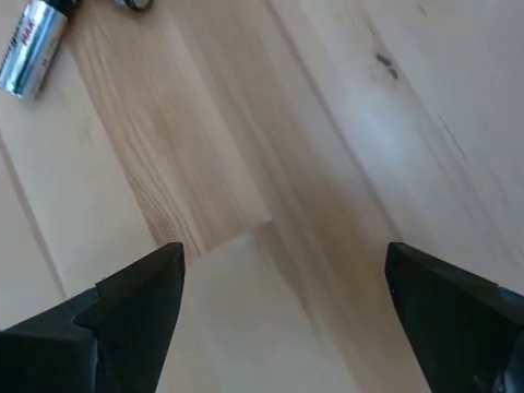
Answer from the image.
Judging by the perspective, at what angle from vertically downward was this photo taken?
10°.
